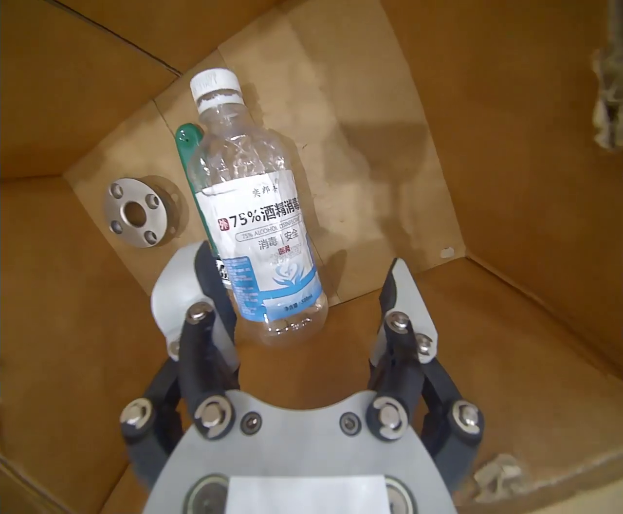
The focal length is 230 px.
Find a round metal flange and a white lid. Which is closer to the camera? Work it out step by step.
Round metal flange: pixel (135, 211), depth ≈ 19.5 cm
White lid: pixel (215, 79), depth ≈ 13.6 cm
Compare the depths: 13.6 < 19.5
Closer: white lid
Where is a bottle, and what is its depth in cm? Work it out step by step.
Location: (241, 177)
Edge pixels: (205, 70), (297, 341)
Size in pixels = sqrt((297 - 205)^2 + (341 - 70)^2) = 286 px
Physical size ≈ 18.6 cm
Distance = focal length * physical size / size in pixels = 230 * 18.6 / 286 = 15.0 cm
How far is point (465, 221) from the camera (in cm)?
17.8
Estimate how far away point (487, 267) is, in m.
0.172
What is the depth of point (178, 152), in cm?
17.3
